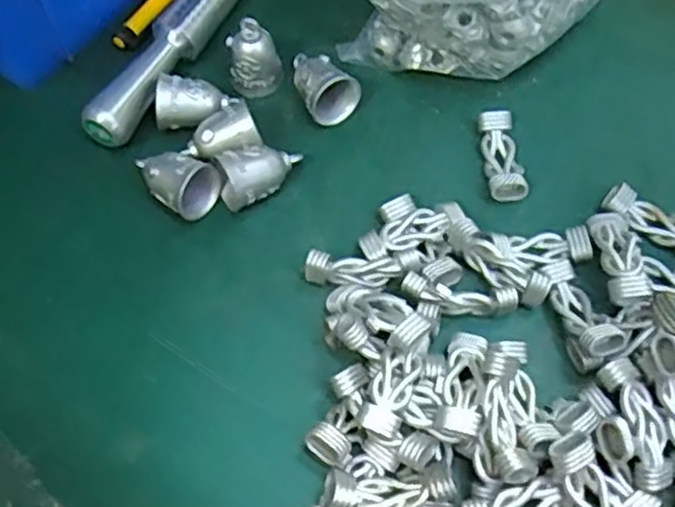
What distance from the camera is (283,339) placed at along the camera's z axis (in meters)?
0.288

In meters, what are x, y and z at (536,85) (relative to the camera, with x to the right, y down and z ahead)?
(0.095, -0.080, 0.342)

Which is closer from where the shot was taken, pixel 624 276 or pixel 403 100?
pixel 624 276

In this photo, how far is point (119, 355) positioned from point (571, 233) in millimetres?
190

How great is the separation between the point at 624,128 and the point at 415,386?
16.6 centimetres

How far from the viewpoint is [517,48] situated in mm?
312

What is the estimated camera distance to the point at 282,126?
0.331 meters

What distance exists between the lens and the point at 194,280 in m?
0.299

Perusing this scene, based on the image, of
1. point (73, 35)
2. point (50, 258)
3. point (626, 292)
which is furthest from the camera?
point (73, 35)

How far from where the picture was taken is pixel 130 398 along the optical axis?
0.275m

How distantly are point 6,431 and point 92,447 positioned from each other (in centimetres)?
3.5

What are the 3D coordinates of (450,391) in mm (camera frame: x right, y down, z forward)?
(41, 50, 257)

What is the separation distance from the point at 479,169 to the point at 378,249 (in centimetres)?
6.7

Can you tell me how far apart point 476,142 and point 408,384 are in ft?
0.416

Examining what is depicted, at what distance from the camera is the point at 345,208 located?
0.315m

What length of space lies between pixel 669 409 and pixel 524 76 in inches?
6.64

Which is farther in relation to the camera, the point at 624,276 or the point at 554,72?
the point at 554,72

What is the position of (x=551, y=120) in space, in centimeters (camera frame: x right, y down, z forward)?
(9.9, -6.2, 33.1)

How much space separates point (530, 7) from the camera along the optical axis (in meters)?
0.308

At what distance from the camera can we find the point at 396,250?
11.52 inches

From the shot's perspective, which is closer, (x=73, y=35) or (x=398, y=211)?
(x=398, y=211)

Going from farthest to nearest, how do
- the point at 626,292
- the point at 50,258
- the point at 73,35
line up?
the point at 73,35
the point at 50,258
the point at 626,292

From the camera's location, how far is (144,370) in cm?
28.0
